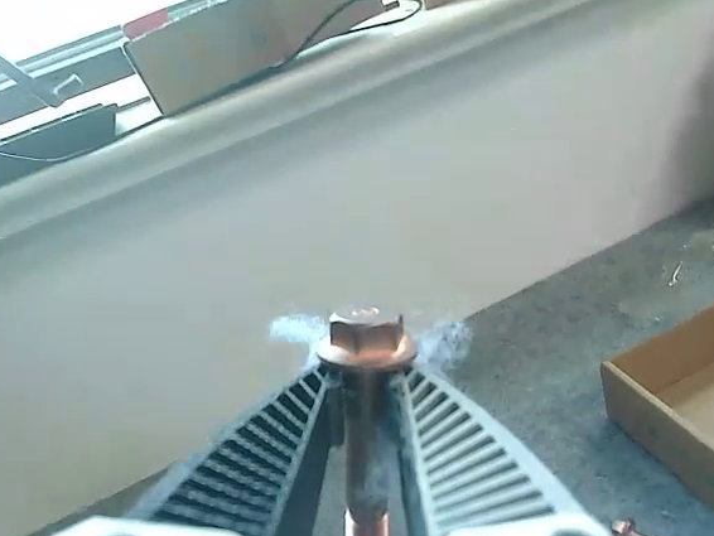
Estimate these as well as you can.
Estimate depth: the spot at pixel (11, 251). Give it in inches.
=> About 16.1 in.
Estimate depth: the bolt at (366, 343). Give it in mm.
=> About 113 mm.
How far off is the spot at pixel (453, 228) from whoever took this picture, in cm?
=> About 52.0 cm.
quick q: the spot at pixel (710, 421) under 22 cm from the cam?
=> No.
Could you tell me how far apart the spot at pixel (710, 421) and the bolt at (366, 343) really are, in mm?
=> About 353 mm.
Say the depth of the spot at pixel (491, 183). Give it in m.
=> About 0.518 m.
